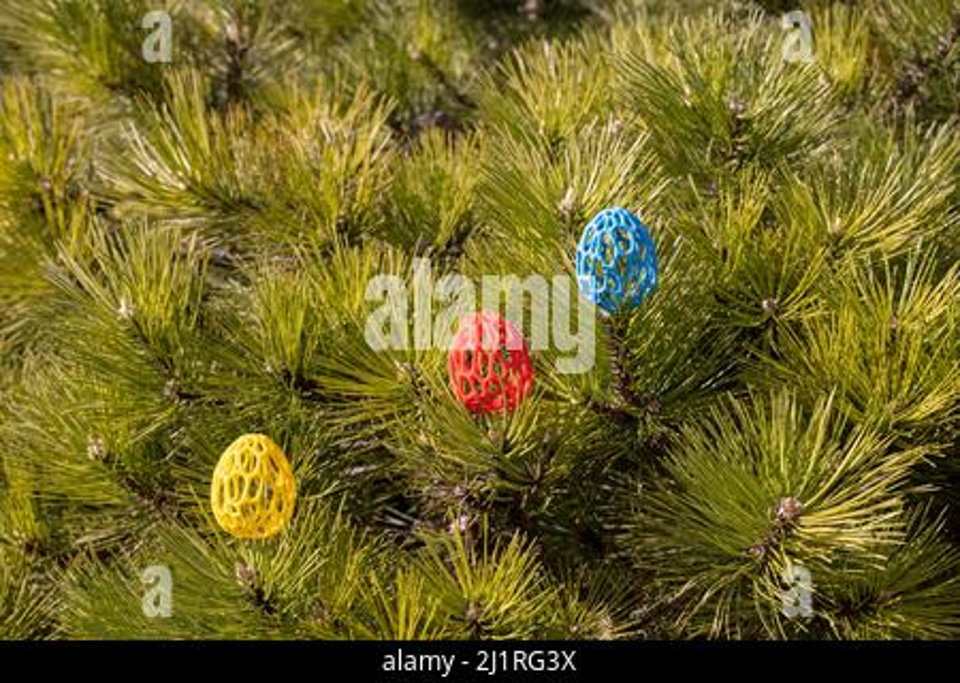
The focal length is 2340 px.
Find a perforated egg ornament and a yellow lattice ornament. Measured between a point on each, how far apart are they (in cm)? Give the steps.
Perforated egg ornament: pixel (615, 261), depth ≈ 134.2 cm
Yellow lattice ornament: pixel (252, 487), depth ≈ 139.5 cm
Offset in the image plane ≈ 25.1 cm
Depth offset = 139.5 − 134.2 = 5.3 cm
Straight-line distance = √(offset in the image plane² + depth offset²) = √(25.1² + 5.3²) = 25.7 cm
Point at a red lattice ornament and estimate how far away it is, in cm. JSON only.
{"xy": [489, 363], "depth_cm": 135.0}
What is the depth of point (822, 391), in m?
1.425
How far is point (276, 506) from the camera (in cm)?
138.4
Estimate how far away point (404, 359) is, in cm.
143.5
